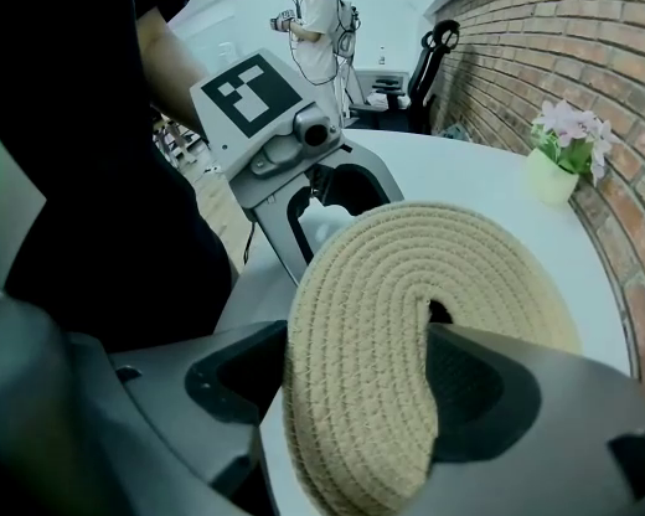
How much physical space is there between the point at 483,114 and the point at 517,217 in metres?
0.785

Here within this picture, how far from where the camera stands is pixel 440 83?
3.112 ft

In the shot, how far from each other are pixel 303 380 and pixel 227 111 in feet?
0.554

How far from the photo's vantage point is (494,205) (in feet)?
0.763

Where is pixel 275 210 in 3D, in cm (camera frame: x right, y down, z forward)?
(-3.7, -3.7, 14.2)

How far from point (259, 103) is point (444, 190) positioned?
11.99 inches

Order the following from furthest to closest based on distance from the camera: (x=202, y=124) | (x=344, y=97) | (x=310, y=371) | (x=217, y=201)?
(x=217, y=201) > (x=344, y=97) > (x=202, y=124) > (x=310, y=371)

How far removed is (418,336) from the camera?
9.2cm

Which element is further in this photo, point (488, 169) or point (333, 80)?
point (333, 80)

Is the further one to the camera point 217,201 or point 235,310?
point 217,201

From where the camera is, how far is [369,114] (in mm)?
926

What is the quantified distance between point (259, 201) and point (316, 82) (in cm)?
133.1

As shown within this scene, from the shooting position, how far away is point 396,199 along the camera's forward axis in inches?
6.17

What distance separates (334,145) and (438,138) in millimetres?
418

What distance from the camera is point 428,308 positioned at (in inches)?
3.77

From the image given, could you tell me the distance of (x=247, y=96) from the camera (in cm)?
10.4

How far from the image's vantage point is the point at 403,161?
326mm

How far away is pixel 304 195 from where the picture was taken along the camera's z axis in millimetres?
155

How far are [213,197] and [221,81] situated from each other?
197.5 cm

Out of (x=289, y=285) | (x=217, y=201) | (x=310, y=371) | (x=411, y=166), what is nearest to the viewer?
(x=310, y=371)

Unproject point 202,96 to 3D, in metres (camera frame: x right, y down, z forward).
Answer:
(-0.092, -0.113, 0.096)

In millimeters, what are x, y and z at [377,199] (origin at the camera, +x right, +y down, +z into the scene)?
(53, -57, 168)

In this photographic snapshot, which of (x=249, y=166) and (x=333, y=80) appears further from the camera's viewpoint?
(x=333, y=80)
